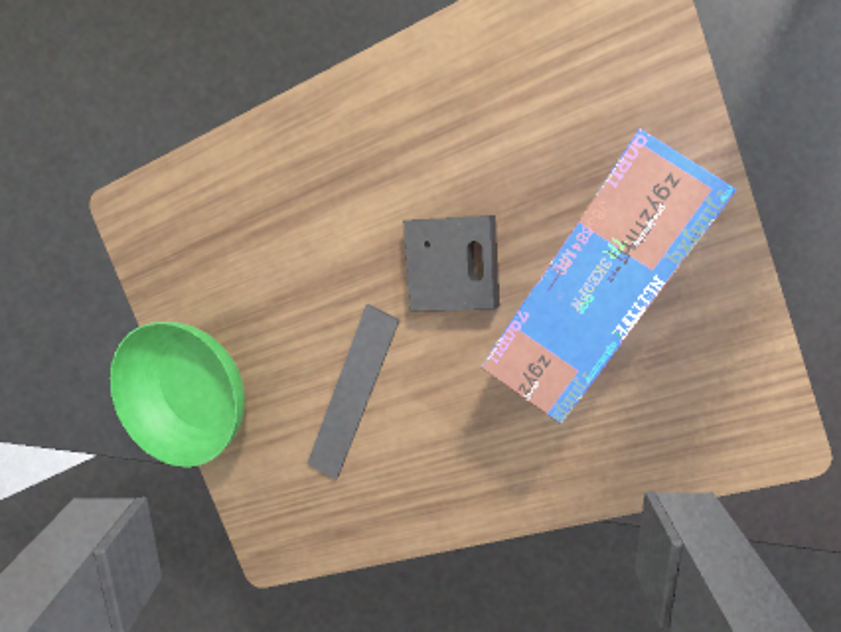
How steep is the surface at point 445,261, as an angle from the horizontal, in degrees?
0
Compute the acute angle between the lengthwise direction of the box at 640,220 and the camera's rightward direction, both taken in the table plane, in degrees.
59
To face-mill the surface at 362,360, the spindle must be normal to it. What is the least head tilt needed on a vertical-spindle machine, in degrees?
0
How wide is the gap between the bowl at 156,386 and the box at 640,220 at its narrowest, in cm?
20.7
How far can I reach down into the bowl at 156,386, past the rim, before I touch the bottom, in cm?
3.1
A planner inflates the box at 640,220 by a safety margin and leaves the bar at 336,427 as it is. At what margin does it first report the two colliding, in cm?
8.2
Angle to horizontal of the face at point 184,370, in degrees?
0
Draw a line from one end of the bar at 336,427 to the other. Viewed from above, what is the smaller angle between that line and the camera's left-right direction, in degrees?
68
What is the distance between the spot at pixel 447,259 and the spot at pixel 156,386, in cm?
28.7
